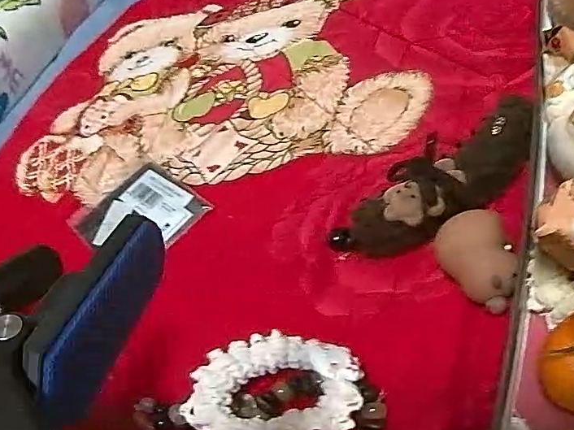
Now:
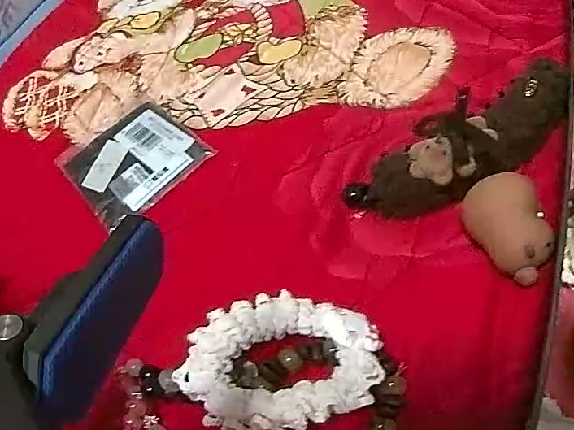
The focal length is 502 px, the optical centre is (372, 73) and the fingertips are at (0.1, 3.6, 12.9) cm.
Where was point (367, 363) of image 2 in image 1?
[347, 391]
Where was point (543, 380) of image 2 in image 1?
[510, 403]
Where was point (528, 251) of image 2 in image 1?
[494, 282]
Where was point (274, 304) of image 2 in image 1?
[267, 342]
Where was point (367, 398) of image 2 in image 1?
[348, 423]
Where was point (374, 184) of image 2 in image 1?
[354, 228]
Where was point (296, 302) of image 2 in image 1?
[286, 340]
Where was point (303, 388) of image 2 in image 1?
[292, 415]
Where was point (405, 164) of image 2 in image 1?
[379, 208]
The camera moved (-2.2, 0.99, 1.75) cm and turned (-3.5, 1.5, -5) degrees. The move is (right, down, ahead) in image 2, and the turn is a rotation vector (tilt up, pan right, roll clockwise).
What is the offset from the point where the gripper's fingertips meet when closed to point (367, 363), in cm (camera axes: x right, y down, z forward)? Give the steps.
In image 1: (347, 391)
Lens distortion: too large to triangulate
Depth by eye ≈ 15.2 cm
Right of the camera ≈ -0.2 cm
Down from the camera ≈ 10.0 cm
Offset = (right, down, depth) - fingertips = (-0.2, 10.0, 15.2) - (0.1, 3.6, 12.9) = (-0.3, 6.4, 2.3) cm
Would the fingertips close on that exact spot? no
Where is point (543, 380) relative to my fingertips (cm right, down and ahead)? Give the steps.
In image 1: (510, 403)
Lens distortion: too large to triangulate
Depth by eye ≈ 12.4 cm
Right of the camera ≈ 5.2 cm
Down from the camera ≈ 9.3 cm
Offset = (right, down, depth) - fingertips = (5.2, 9.3, 12.4) - (0.1, 3.6, 12.9) = (5.1, 5.7, -0.5) cm
Would the fingertips close on that exact spot? no
